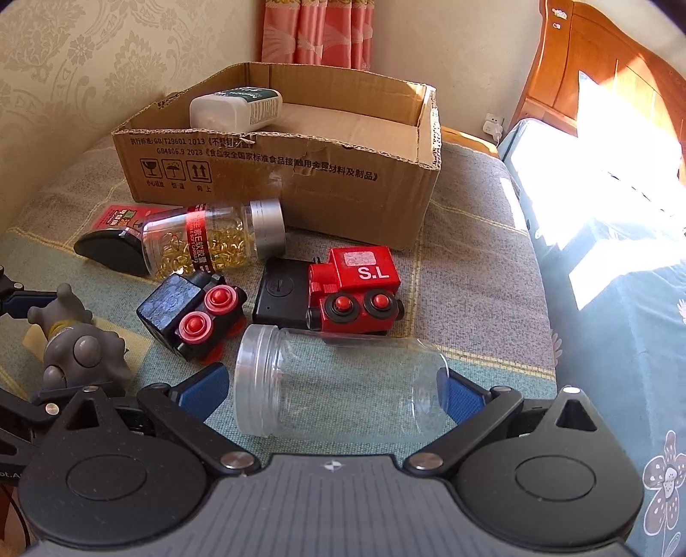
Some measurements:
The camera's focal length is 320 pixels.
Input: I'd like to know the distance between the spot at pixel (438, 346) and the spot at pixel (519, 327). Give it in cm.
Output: 7.3 cm
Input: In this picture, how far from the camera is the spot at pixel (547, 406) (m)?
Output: 0.076 m
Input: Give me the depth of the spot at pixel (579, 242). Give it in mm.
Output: 564 mm
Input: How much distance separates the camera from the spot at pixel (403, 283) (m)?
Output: 0.221 m
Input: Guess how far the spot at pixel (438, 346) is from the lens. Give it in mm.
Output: 194 mm
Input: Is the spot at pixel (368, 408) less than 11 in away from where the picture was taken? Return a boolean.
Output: true
